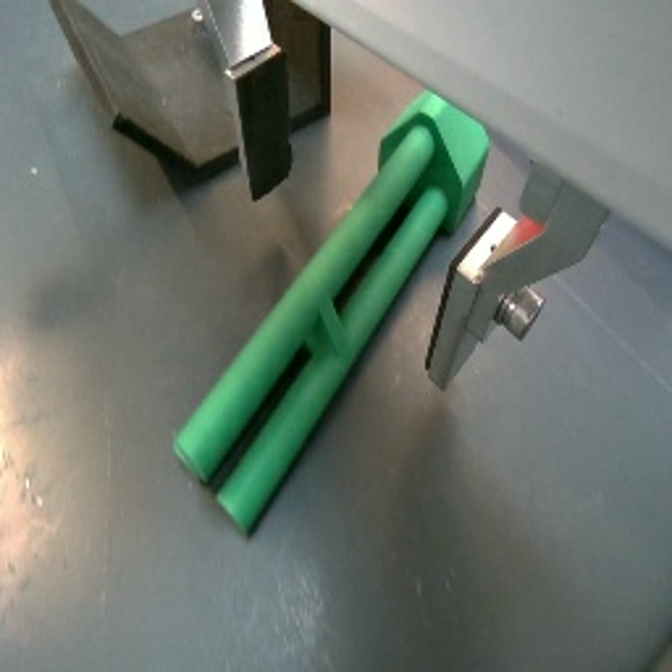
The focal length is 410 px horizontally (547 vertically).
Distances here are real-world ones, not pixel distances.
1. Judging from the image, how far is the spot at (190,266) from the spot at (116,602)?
I'd say 9.7 centimetres.
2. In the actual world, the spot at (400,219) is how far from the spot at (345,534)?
Just about 10.6 centimetres.
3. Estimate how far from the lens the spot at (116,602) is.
11.5 centimetres, roughly.
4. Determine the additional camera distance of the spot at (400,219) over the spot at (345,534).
5.9 centimetres behind.
